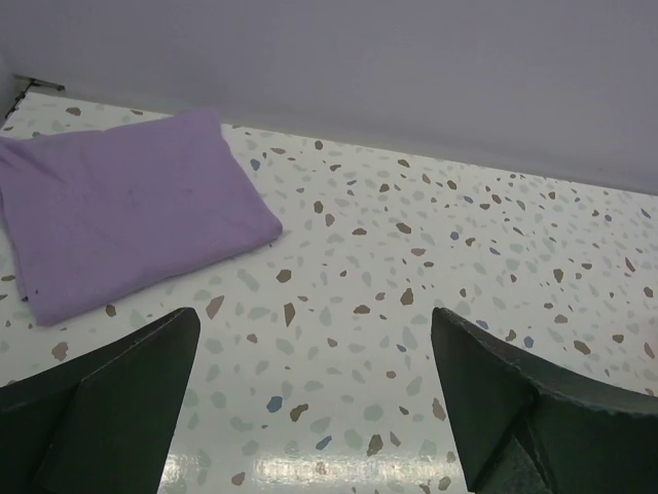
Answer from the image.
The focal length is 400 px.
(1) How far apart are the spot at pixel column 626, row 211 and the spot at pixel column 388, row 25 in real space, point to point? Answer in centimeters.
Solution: Roughly 48.9 cm.
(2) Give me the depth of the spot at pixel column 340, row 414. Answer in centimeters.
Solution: Roughly 36.0 cm.
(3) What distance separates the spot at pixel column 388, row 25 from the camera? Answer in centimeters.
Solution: Roughly 49.0 cm.
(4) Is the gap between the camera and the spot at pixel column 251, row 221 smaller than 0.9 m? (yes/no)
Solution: Yes.
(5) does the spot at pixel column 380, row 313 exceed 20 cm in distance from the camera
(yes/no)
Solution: Yes.
